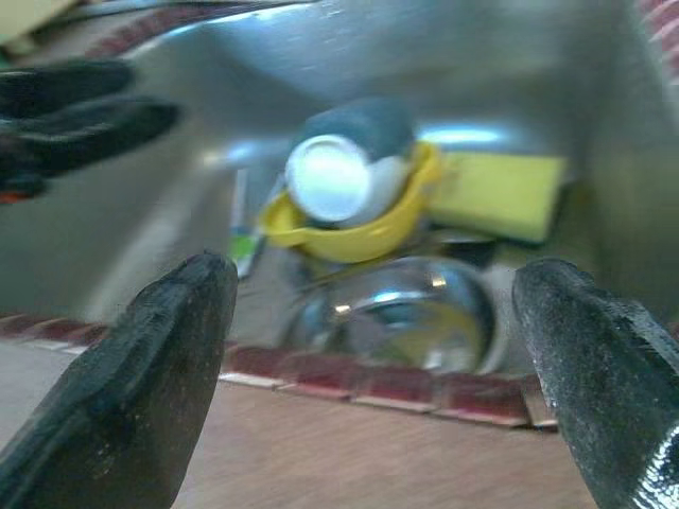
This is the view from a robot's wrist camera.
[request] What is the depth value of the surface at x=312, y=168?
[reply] 262 millimeters
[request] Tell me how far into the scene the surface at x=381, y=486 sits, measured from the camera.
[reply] 88 millimeters
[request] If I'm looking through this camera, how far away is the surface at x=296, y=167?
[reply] 266 millimeters
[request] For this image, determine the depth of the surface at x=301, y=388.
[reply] 108 millimeters
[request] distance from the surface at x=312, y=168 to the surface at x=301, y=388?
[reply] 176 millimeters
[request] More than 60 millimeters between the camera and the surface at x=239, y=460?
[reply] Yes
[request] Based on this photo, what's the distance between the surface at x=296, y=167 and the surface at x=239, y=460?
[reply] 195 millimeters
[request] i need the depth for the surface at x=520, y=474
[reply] 82 millimeters
